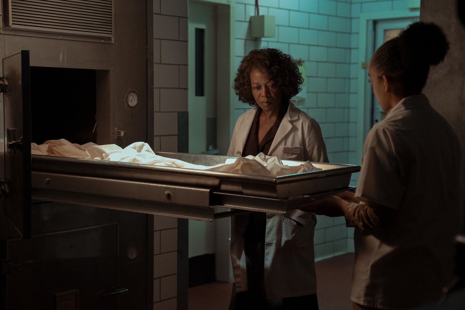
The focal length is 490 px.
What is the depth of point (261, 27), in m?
4.406
